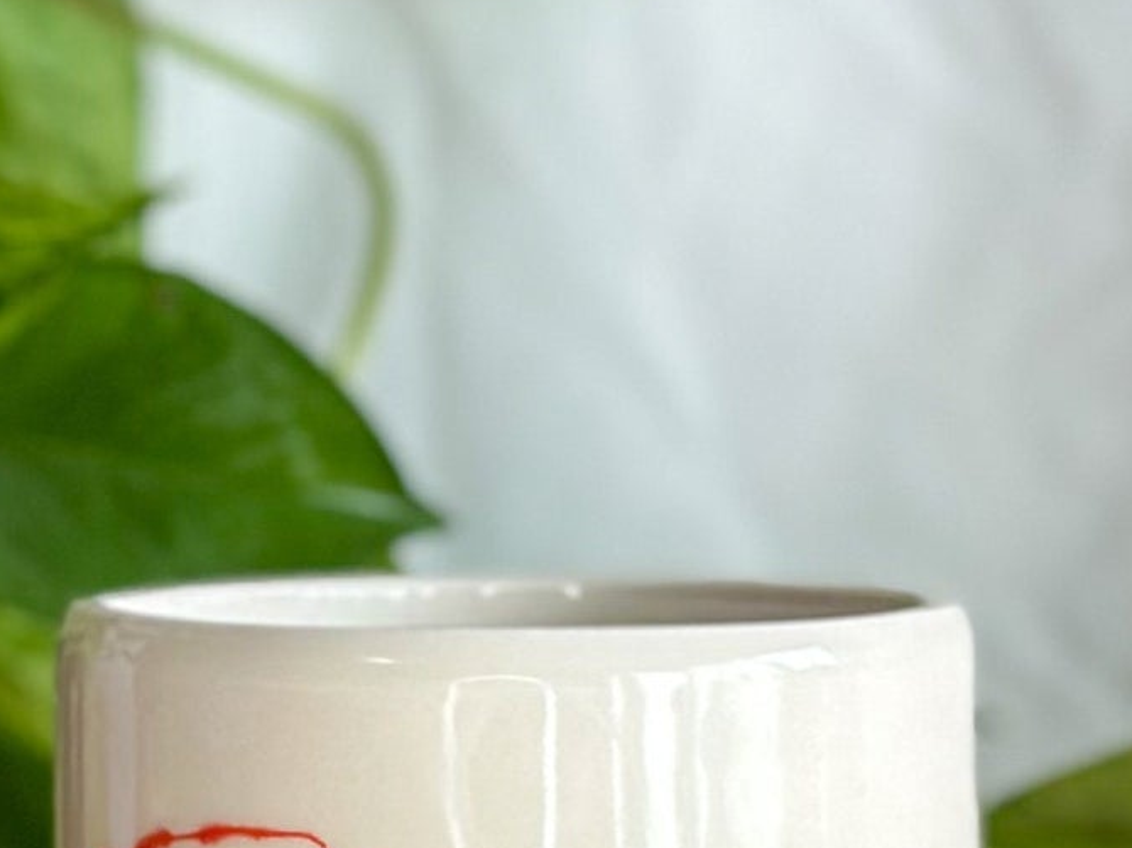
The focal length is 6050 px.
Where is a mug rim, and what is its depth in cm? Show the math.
Position in the image: (494, 610)
Endpoints: (65, 610), (958, 610)
Size in pixels = 958 − 65 = 893 px
Actual size ≈ 8.8 cm
Depth = focal length × actual size / size in pixels = 6050 × 8.8 / 893 = 59.6 cm
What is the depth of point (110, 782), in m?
0.552
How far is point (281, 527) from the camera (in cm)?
64.6
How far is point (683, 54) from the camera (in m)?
0.753
